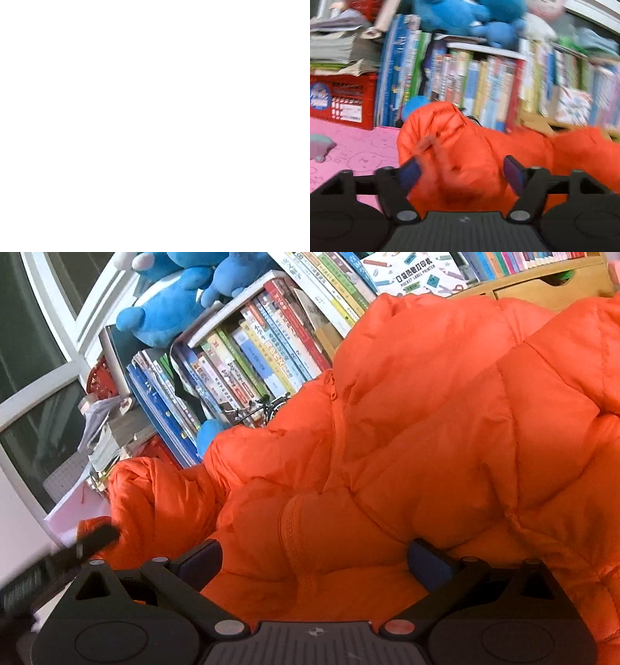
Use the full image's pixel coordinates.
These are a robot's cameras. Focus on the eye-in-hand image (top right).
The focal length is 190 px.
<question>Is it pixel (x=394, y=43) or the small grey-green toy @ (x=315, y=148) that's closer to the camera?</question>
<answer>the small grey-green toy @ (x=315, y=148)</answer>
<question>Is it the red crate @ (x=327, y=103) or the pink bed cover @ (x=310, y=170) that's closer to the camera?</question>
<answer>the pink bed cover</answer>
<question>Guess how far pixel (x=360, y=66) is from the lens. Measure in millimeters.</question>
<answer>about 327 mm</answer>
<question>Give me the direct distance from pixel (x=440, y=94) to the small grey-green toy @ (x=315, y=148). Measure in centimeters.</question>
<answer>about 31 cm</answer>
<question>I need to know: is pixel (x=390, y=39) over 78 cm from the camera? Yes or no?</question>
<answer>no</answer>
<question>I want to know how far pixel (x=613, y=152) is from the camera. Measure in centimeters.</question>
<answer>about 27 cm</answer>
